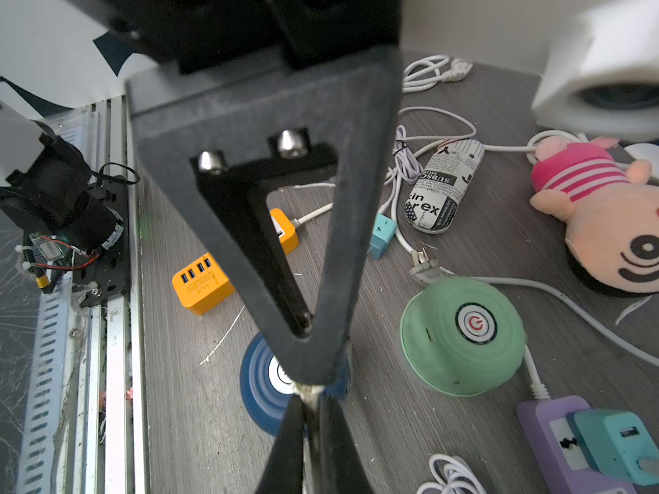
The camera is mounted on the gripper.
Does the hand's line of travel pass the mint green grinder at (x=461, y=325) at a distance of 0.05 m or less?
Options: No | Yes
No
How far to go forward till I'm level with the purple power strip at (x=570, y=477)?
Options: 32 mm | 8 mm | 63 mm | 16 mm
63 mm
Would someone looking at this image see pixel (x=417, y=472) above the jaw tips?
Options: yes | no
no
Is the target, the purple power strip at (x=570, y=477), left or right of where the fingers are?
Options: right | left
right
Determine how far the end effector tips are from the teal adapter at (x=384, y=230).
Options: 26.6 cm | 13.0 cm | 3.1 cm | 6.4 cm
26.6 cm
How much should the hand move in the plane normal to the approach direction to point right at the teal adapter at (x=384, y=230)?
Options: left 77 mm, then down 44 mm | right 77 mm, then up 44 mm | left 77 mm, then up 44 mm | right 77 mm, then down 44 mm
right 77 mm, then down 44 mm
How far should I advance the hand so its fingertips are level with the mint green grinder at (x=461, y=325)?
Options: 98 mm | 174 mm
98 mm
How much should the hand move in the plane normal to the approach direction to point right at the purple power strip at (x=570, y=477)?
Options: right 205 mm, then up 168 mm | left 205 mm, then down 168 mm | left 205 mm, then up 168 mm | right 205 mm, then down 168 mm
right 205 mm, then down 168 mm
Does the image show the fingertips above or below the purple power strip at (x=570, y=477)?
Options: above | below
above
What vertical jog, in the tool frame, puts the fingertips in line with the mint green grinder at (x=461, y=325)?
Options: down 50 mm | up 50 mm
down 50 mm
